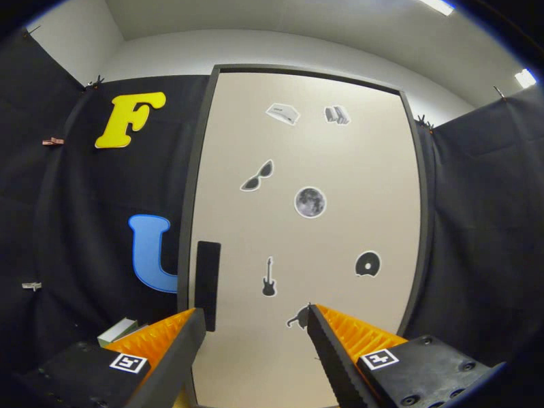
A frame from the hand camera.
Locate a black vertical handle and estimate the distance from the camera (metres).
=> (x=208, y=285), 0.289m
